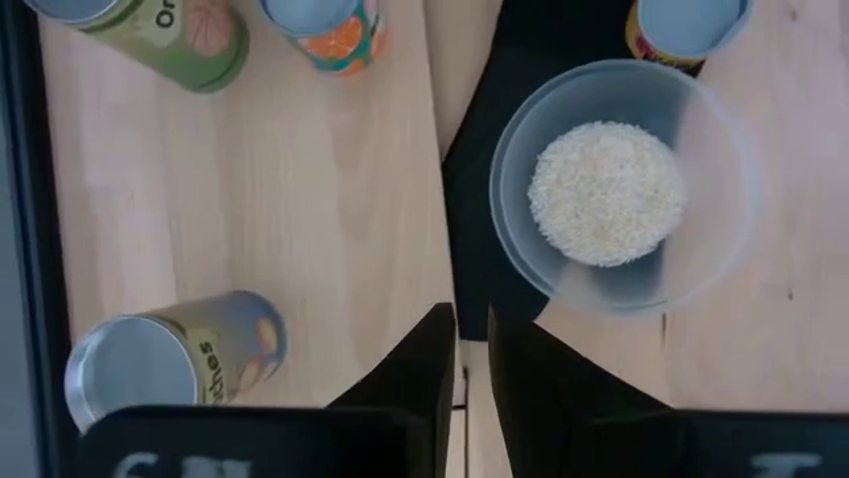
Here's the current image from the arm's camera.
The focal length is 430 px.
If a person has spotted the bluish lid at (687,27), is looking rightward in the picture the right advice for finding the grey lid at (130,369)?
no
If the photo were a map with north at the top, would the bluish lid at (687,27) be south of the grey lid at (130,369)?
no
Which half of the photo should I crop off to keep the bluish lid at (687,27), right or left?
left
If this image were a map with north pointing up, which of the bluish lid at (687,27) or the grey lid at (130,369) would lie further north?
the bluish lid
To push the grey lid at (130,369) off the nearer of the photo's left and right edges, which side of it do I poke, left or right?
right
